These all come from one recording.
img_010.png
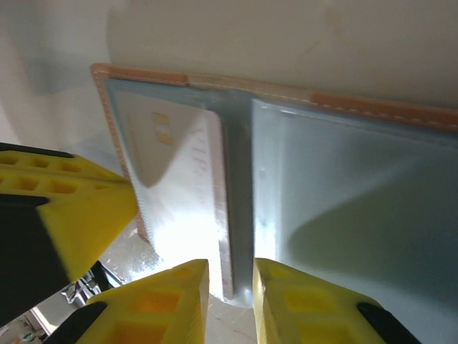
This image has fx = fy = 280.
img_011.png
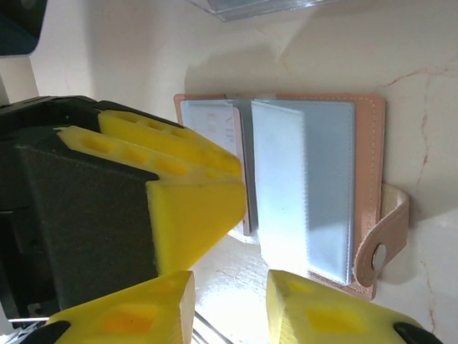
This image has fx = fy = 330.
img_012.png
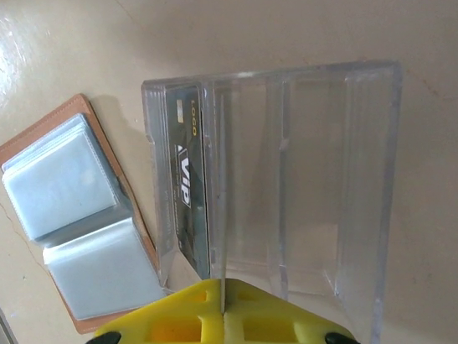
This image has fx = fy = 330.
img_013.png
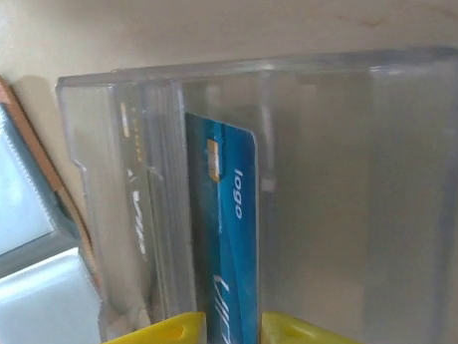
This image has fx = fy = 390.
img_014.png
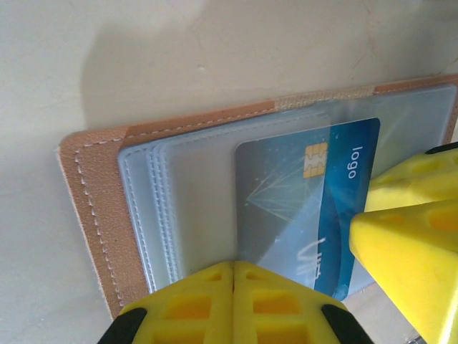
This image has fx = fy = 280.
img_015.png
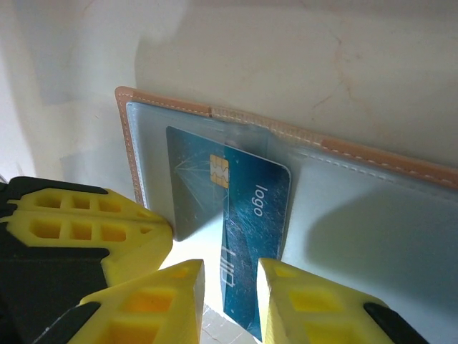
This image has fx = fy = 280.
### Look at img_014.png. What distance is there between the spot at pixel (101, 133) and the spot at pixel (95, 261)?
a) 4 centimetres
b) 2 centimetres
a)

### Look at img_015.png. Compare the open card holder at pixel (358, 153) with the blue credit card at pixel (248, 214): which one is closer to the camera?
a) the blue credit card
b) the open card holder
b)

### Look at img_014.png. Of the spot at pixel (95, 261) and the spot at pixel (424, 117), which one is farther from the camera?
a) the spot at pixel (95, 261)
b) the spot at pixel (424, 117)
b)

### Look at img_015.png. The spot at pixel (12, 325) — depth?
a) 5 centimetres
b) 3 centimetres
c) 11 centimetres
c)

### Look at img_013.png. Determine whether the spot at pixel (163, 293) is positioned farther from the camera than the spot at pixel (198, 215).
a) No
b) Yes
b)

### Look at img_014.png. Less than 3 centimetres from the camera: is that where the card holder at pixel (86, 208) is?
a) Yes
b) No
b)

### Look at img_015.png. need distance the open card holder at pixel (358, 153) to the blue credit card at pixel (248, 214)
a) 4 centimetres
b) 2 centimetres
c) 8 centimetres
a)

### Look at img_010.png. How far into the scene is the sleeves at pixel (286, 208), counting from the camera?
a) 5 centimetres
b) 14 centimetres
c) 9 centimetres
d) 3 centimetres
c)

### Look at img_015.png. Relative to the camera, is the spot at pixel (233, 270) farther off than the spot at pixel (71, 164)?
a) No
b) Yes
a)

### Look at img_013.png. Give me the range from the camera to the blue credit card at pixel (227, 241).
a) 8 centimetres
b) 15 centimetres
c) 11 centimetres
c)

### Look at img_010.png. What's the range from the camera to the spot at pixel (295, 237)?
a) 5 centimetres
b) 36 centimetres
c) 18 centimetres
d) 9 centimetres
d)

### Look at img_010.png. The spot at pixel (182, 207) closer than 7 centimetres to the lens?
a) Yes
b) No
b)

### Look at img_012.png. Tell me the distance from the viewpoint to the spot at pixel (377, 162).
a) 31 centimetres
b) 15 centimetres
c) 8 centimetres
b)

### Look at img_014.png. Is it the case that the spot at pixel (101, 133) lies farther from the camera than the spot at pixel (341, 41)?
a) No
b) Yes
a)

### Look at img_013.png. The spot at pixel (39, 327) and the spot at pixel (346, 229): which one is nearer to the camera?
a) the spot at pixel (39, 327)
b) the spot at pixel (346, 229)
b)

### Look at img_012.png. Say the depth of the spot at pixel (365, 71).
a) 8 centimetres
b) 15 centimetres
b)

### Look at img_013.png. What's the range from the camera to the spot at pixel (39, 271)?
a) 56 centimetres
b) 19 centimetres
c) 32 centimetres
b)

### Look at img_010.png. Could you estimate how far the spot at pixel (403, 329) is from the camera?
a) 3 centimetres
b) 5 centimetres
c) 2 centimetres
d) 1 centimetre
b)

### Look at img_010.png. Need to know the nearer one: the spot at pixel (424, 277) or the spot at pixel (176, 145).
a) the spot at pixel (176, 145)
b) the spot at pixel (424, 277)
b)

